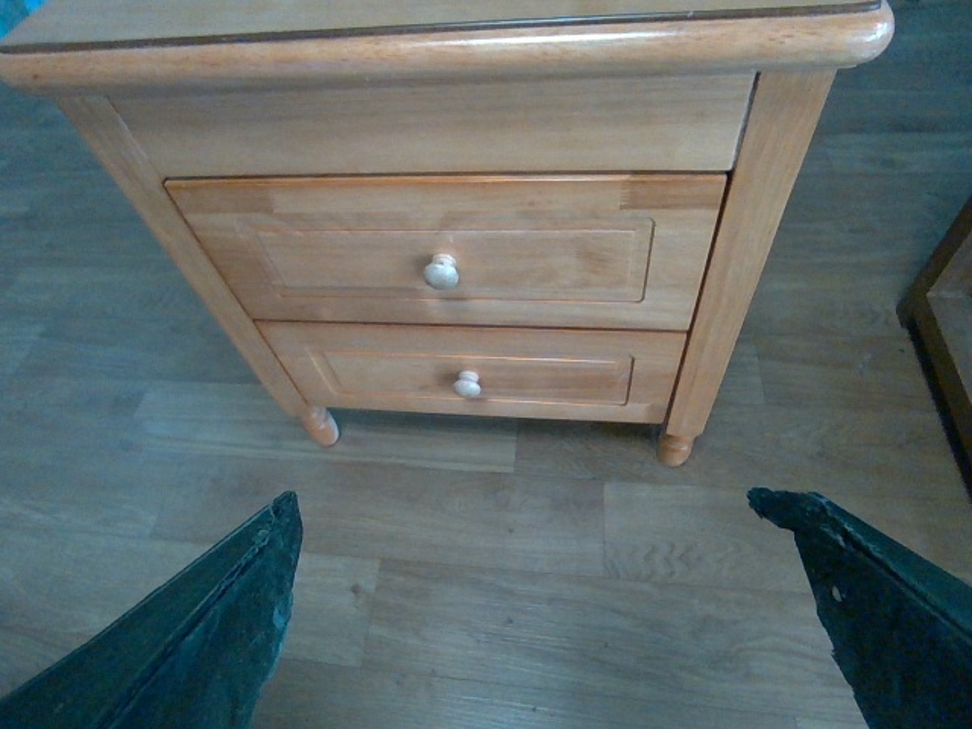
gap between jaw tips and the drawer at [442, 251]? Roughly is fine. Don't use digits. Thirty-four centimetres.
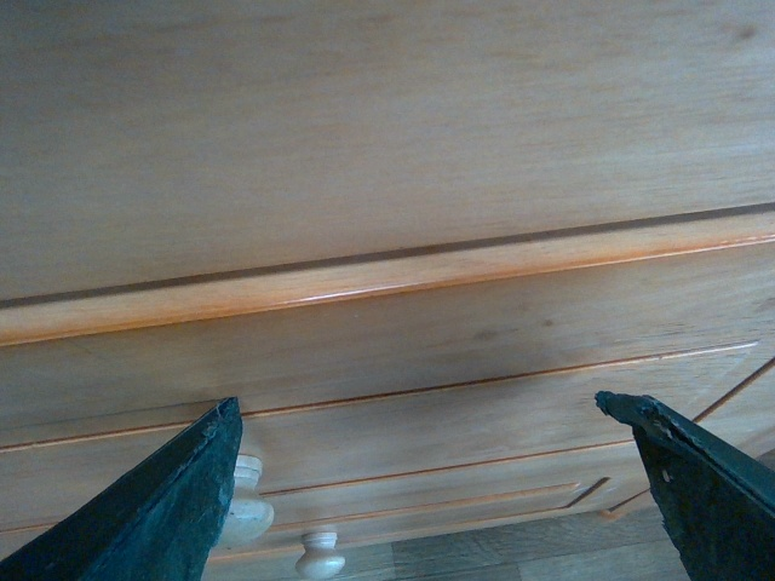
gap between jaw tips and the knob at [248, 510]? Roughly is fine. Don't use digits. Five centimetres.
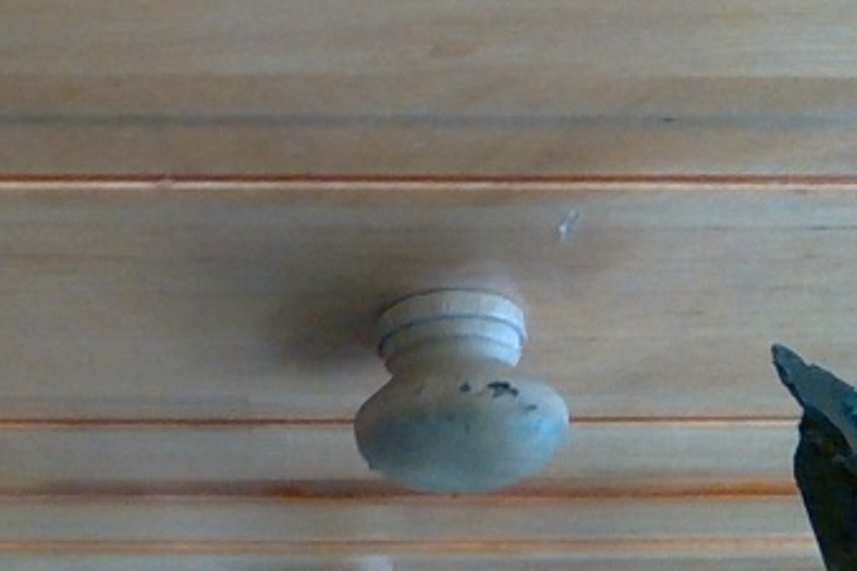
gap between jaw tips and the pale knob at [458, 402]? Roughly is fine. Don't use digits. One centimetre.
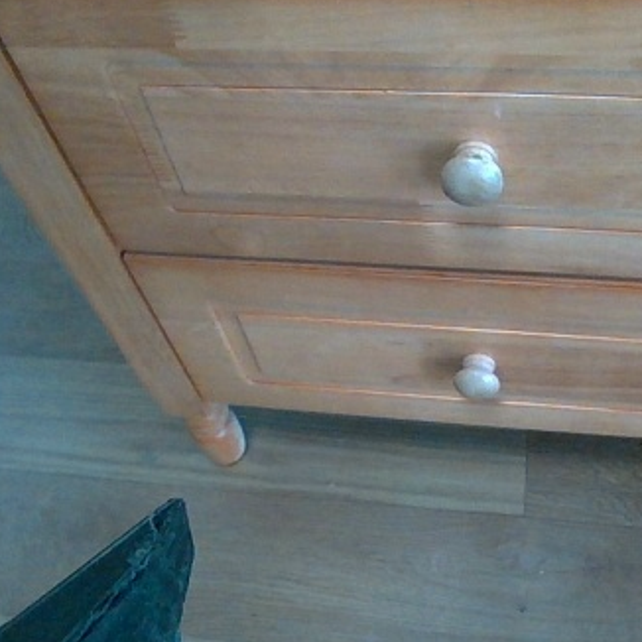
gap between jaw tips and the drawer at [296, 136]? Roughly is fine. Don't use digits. Twenty-six centimetres.
